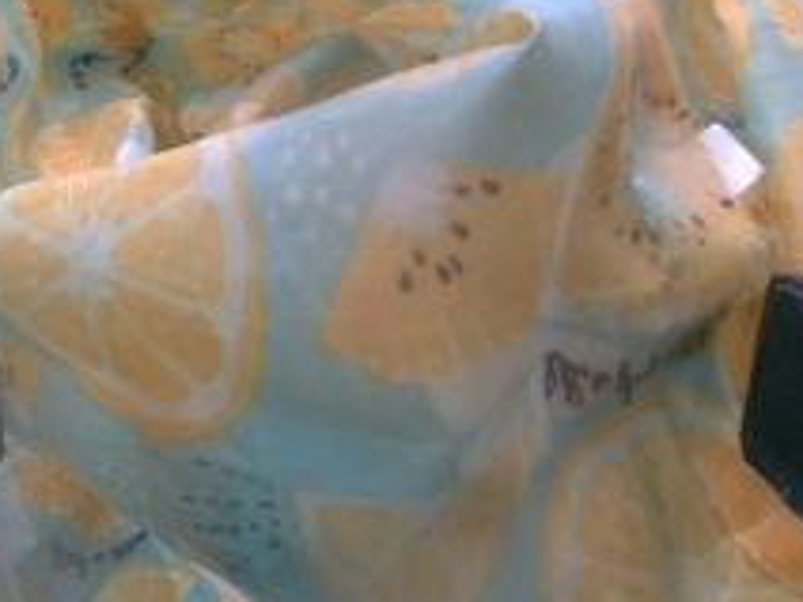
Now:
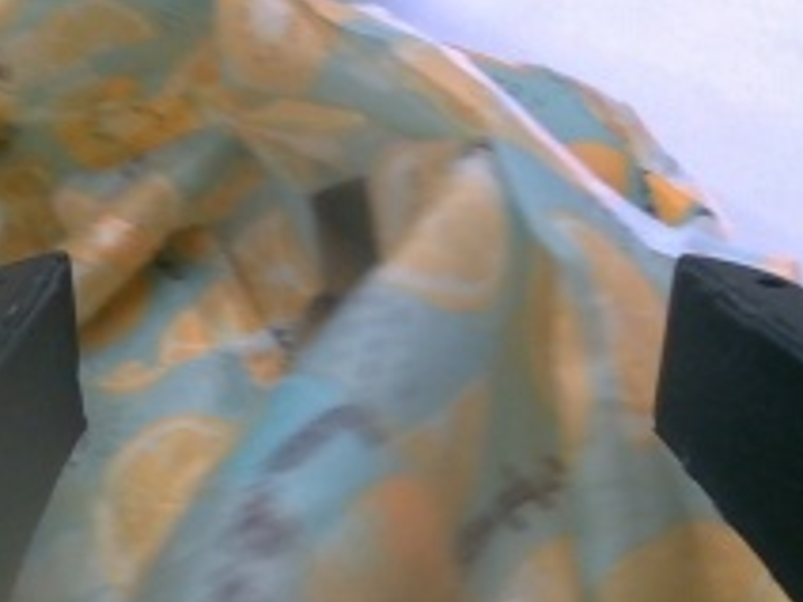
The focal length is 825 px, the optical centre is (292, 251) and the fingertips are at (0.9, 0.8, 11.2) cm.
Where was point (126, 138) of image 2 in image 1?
[244, 57]
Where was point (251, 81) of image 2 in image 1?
out of view
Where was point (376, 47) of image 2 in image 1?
out of view
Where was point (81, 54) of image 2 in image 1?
out of view
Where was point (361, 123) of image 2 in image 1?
out of view
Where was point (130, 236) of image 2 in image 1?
[262, 113]
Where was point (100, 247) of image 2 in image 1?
[239, 122]
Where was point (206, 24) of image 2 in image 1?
out of view
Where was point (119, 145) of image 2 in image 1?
[237, 64]
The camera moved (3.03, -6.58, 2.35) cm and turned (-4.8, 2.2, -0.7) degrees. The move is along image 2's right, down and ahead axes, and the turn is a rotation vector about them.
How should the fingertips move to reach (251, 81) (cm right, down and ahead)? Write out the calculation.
In image 1: out of view, so can't triangulate
Depth ~ 23.1 cm
Right of the camera = (x - centre x) * depth / focal length = (251 - 292) * 23.1 / 825 = -1.1 cm
Down from the camera = (y - centre y) * depth / focal length = (81 - 251) * 23.1 / 825 = -4.8 cm
Offset = (right, down, depth) - fingertips = (-1.1, -4.8, 23.1) - (0.9, 0.8, 11.2) = (-2.0, -5.6, 11.9) cm
Between the fingers? no
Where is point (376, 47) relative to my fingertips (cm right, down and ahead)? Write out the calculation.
In image 1: out of view, so can't triangulate
Depth ~ 19.5 cm
Right of the camera = (x - centre x) * depth / focal length = (376 - 292) * 19.5 / 825 = 2.0 cm
Down from the camera = (y - centre y) * depth / focal length = (47 - 251) * 19.5 / 825 = -4.8 cm
Offset = (right, down, depth) - fingertips = (2.0, -4.8, 19.5) - (0.9, 0.8, 11.2) = (1.1, -5.6, 8.3) cm
Between the fingers? no
